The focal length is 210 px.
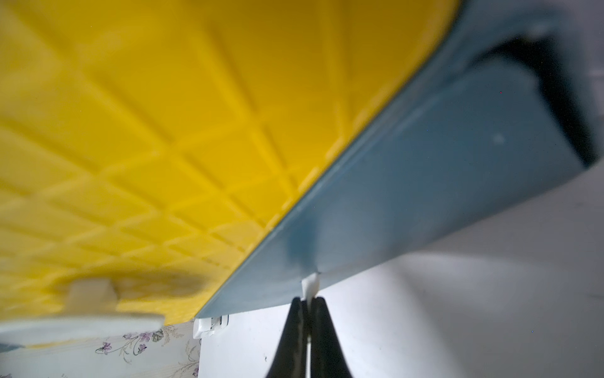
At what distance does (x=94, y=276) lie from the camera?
0.067m

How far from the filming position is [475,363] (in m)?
0.075

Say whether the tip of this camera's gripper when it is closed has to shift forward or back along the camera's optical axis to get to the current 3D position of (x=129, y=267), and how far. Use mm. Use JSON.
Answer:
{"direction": "back", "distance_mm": 26}

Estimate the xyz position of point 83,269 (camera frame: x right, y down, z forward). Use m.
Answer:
(-0.066, 0.023, 0.063)

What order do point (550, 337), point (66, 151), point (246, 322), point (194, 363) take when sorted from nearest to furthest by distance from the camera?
point (66, 151) < point (550, 337) < point (246, 322) < point (194, 363)

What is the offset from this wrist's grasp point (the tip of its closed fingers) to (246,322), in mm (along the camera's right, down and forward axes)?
(-70, 103, 165)

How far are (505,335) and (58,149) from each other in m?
0.124

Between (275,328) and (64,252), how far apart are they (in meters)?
0.184

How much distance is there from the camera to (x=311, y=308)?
0.286 feet

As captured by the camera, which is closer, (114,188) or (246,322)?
(114,188)

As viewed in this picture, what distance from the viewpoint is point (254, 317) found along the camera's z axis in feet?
0.791

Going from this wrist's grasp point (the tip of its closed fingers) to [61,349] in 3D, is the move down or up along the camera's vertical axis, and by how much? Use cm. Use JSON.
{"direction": "down", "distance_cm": 24.8}

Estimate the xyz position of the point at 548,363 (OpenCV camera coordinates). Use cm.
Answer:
(7.1, 4.7, 6.1)

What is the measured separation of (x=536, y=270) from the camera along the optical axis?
0.065 metres

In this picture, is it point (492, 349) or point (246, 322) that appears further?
point (246, 322)

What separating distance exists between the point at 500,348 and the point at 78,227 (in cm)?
12.6

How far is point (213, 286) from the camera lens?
105 mm

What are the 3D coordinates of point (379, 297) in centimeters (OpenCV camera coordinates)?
(4.0, 5.3, 11.0)

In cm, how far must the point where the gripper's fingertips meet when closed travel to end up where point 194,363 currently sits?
60.6

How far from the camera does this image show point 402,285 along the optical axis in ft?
0.329

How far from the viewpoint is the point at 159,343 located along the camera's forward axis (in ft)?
1.616

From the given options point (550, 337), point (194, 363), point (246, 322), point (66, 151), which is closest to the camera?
point (66, 151)

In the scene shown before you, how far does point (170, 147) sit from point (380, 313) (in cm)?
11.5

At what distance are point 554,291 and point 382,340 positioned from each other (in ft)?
0.231

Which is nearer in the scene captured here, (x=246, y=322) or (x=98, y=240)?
(x=98, y=240)

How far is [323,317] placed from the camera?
80mm

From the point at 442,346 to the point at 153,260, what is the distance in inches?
4.36
